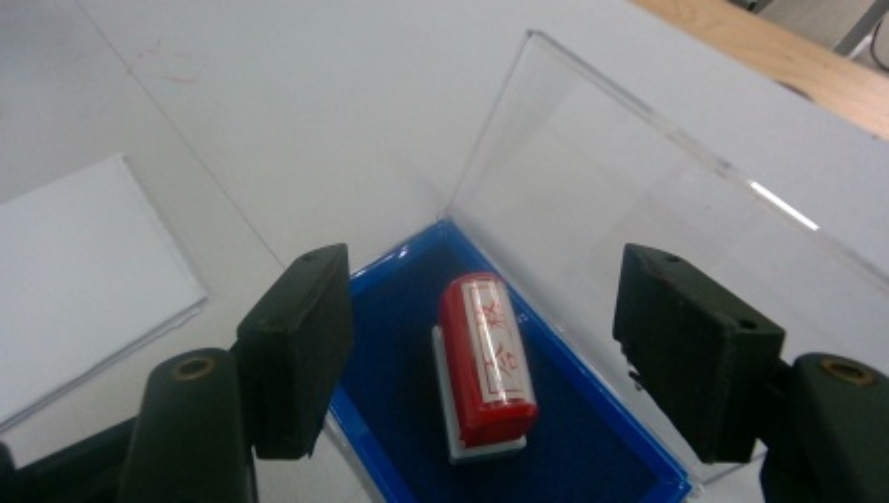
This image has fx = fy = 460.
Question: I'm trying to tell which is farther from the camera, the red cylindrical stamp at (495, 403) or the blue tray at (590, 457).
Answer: The blue tray is deeper.

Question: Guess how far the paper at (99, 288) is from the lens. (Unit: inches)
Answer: The camera is 7.6 inches from the paper at (99, 288).

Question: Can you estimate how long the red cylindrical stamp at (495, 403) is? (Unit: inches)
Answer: Approximately 2.0 inches.

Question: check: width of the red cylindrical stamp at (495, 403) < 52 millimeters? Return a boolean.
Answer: True

